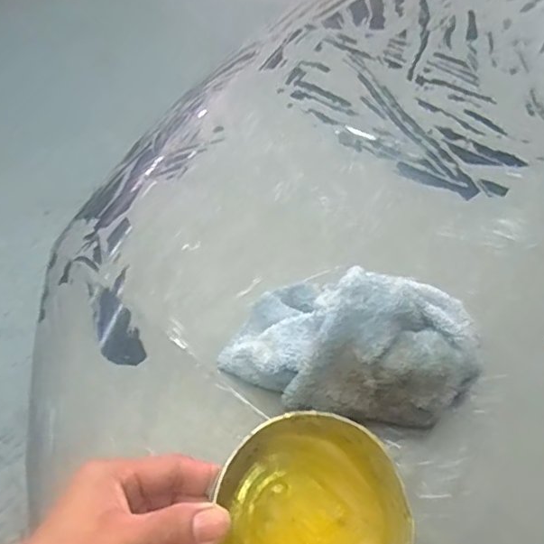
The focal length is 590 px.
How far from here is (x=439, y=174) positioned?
0.627 metres

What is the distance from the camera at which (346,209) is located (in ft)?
1.970

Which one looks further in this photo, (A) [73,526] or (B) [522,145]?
(B) [522,145]

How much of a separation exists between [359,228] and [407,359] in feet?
0.595

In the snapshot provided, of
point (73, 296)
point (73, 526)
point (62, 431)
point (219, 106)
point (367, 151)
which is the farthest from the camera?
point (219, 106)

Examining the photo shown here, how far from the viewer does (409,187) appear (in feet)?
2.024

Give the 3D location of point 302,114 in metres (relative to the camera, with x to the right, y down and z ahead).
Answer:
(0.035, -0.182, 0.688)

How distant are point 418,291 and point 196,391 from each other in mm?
202

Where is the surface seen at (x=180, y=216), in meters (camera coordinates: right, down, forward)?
(-0.093, -0.057, 0.607)

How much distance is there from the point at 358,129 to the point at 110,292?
12.87 inches

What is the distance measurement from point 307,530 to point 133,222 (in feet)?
1.295

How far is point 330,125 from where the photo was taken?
2.214 feet

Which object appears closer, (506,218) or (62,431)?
(62,431)

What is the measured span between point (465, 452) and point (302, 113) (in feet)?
1.357

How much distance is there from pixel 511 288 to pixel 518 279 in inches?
0.49

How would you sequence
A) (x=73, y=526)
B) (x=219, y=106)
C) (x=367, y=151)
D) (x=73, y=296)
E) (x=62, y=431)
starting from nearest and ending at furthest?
(x=73, y=526)
(x=62, y=431)
(x=73, y=296)
(x=367, y=151)
(x=219, y=106)

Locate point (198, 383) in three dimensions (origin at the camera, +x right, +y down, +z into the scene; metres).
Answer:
(-0.063, 0.095, 0.502)

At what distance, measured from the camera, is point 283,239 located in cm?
57.9

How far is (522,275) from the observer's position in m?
0.559

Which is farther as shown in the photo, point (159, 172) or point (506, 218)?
point (159, 172)

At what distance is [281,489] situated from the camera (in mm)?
344

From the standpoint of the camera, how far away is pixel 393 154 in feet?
2.113

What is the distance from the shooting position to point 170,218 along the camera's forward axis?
0.608m
